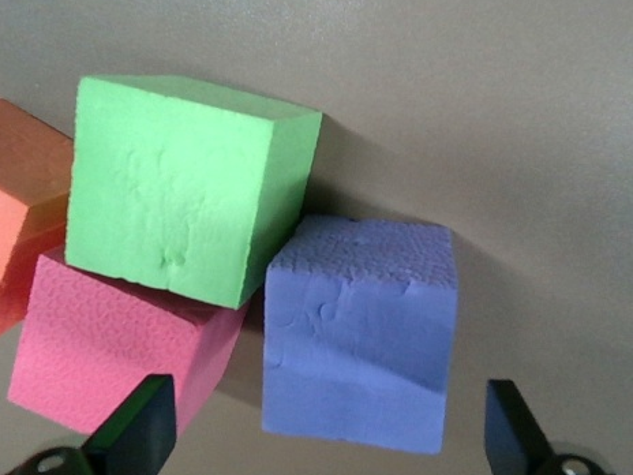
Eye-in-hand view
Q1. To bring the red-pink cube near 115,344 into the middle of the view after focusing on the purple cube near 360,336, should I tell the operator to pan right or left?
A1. left

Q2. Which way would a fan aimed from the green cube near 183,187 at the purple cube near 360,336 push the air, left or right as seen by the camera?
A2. right

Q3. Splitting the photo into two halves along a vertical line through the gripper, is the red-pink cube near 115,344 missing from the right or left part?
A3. right

